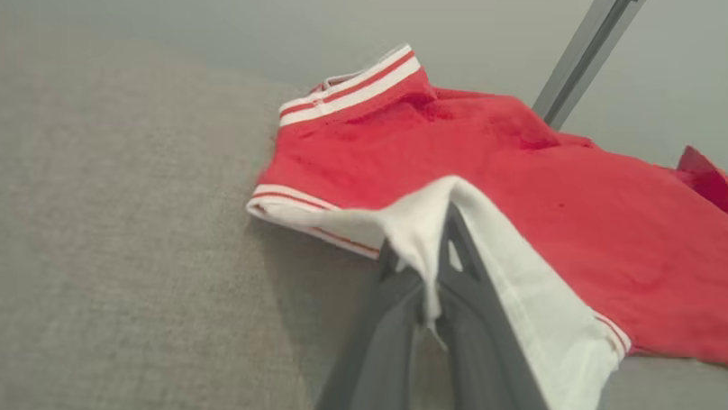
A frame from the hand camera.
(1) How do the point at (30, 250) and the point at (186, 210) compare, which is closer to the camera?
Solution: The point at (30, 250).
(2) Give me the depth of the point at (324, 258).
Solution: About 184 mm.
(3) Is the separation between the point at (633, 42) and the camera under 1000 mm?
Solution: Yes.
